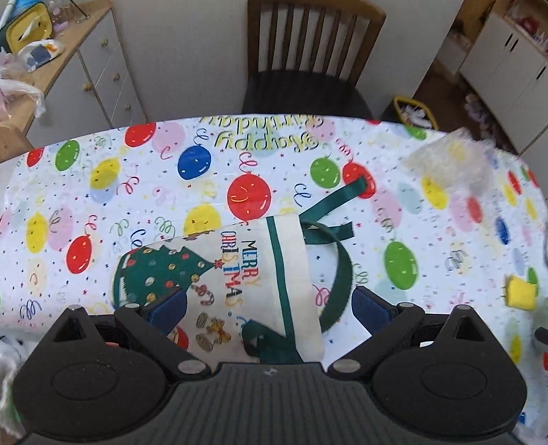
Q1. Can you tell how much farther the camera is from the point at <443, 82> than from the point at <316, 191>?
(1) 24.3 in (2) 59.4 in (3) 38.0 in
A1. (2) 59.4 in

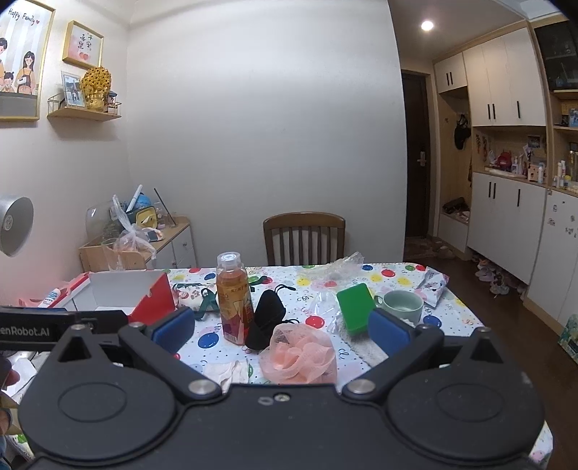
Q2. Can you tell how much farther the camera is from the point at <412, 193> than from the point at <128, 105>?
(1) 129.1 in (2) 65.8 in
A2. (2) 65.8 in

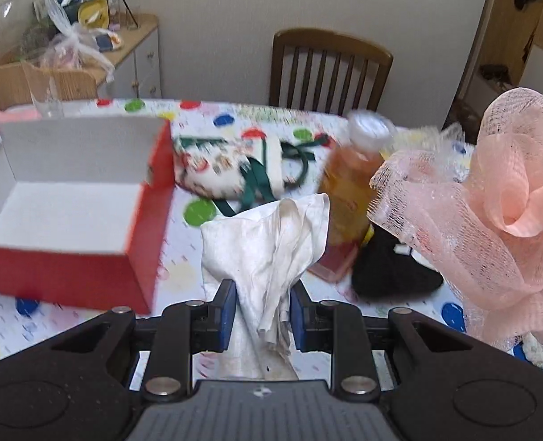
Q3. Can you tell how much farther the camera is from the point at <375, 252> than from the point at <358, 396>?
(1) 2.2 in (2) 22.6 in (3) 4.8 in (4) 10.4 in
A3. (4) 10.4 in

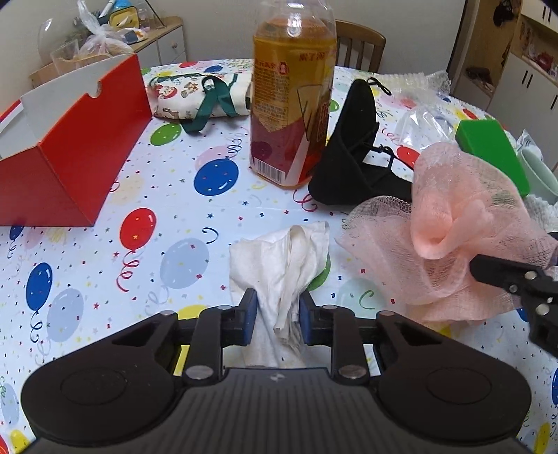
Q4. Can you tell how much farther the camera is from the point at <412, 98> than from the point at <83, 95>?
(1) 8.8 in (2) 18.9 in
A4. (1) 8.8 in

